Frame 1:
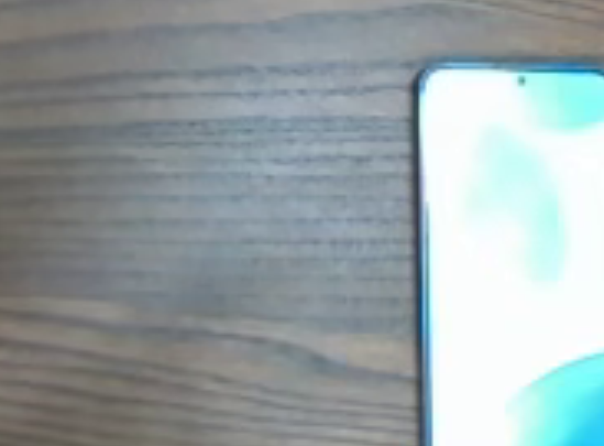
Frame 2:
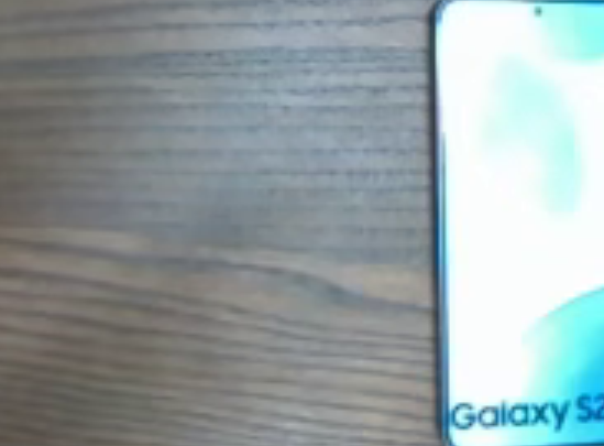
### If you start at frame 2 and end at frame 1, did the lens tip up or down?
up

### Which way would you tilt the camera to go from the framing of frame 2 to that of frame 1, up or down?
up

